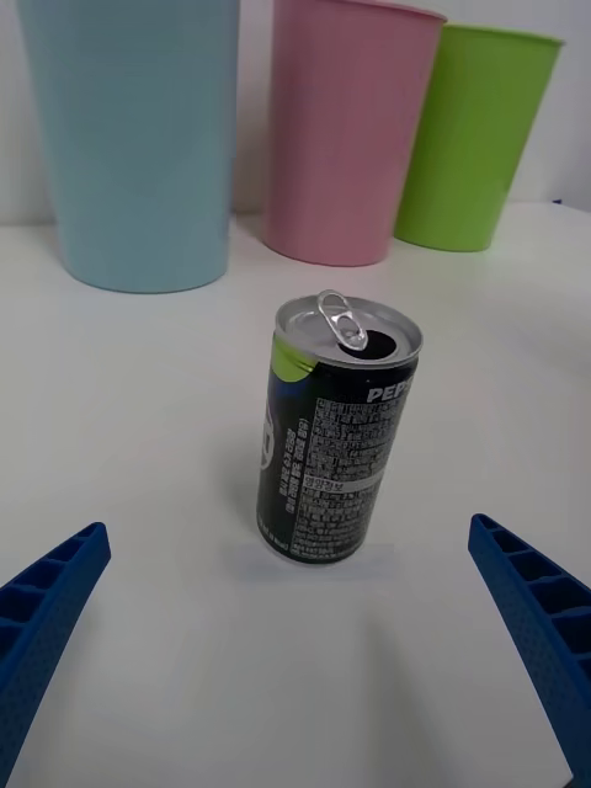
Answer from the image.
What width must the gripper clear to close on the can at (334, 446)? ~49 mm
how long is the can at (334, 446) actually, not in the image ~113 mm
